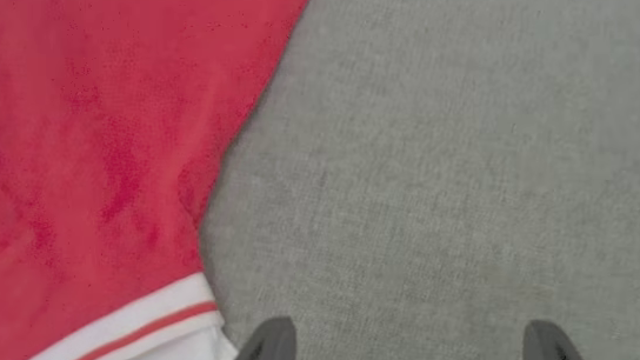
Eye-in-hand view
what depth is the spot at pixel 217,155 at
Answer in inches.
9.1 in

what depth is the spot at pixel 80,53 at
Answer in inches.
10.3 in

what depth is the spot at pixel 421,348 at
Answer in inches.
7.6 in

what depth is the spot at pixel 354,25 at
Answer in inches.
10.8 in

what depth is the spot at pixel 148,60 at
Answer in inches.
10.2 in

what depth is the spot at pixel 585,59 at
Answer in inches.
10.7 in

